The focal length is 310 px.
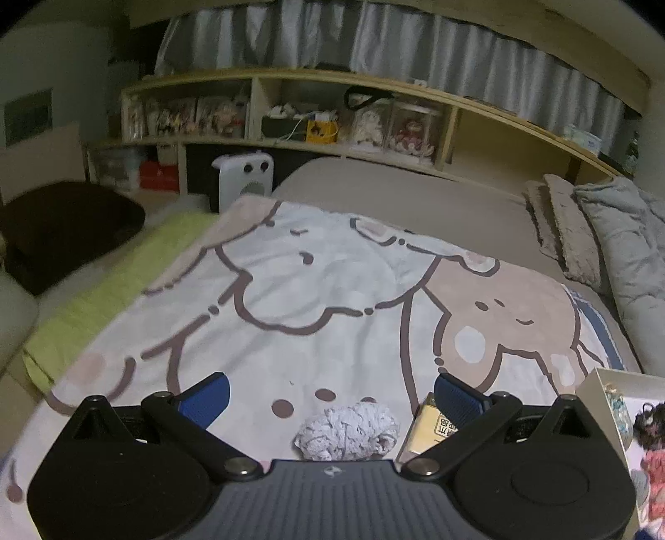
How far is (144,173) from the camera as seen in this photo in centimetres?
118.5

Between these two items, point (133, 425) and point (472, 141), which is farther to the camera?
point (472, 141)

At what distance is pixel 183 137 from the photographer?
1.064m

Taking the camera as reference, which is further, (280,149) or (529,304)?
(280,149)

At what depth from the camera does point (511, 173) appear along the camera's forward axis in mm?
1081

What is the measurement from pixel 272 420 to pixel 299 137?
1063 millimetres

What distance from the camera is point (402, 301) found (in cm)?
41.8

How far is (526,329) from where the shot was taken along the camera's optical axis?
41.2 cm

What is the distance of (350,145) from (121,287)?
88.6cm

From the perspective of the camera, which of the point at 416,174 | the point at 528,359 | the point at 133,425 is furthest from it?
the point at 416,174

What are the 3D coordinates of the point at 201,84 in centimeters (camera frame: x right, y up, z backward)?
(-58.5, 97.7, -103.7)

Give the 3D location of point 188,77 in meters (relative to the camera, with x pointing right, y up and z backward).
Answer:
(-0.561, 0.880, -0.869)

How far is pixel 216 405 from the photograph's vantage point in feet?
0.397

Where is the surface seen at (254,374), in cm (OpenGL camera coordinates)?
(-7.5, -6.8, -28.5)

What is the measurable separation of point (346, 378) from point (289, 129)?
1033 millimetres

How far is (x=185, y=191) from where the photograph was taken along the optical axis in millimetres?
1190

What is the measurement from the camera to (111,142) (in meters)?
1.067

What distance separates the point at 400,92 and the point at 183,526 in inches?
43.17

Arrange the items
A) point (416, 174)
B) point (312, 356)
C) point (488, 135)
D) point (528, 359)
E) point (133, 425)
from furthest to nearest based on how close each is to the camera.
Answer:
point (488, 135)
point (416, 174)
point (528, 359)
point (312, 356)
point (133, 425)

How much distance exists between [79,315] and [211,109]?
1033 mm

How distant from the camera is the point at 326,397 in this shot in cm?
28.6

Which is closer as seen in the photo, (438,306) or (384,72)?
(438,306)

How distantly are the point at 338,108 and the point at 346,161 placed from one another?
309 millimetres
